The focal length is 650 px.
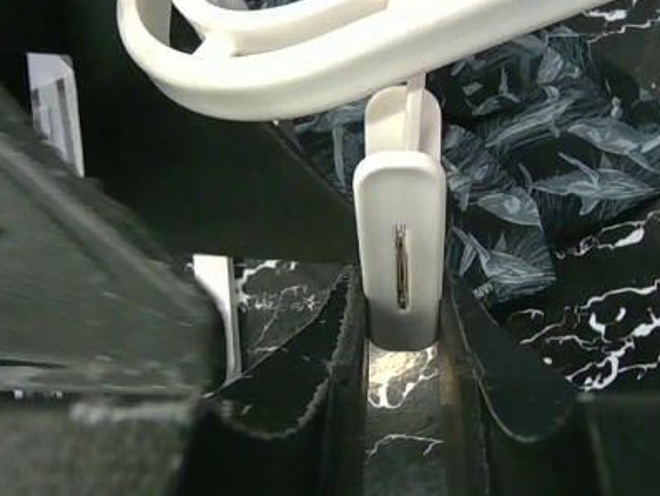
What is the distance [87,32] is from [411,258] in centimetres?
10.4

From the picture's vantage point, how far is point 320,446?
0.187ft

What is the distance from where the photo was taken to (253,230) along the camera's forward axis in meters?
0.161

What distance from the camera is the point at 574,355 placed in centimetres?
48.6

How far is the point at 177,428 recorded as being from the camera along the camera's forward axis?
0.035 metres

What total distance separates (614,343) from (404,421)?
0.562 ft

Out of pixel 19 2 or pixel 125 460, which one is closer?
pixel 125 460

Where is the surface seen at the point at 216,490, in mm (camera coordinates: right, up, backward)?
(-6, -14, -40)

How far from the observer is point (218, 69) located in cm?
11.1

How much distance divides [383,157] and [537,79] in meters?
0.490

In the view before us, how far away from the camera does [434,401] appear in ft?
1.654

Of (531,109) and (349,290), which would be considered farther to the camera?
(531,109)

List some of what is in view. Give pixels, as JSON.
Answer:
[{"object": "hanger clip", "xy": [403, 218]}]

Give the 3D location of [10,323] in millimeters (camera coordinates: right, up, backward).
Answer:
(-45, -11, -100)

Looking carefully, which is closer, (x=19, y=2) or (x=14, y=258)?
(x=14, y=258)

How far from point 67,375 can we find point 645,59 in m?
0.584

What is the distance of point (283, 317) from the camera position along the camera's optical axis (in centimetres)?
56.4

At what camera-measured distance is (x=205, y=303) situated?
0.095 meters
